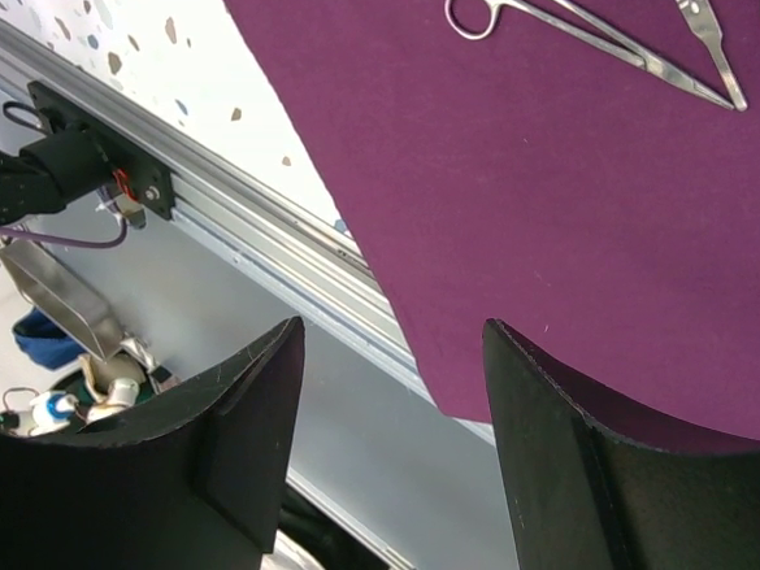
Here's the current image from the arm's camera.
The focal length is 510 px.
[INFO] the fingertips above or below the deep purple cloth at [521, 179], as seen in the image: below
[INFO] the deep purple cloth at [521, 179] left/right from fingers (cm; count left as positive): -6.6
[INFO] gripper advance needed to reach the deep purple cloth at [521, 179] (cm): 12.4
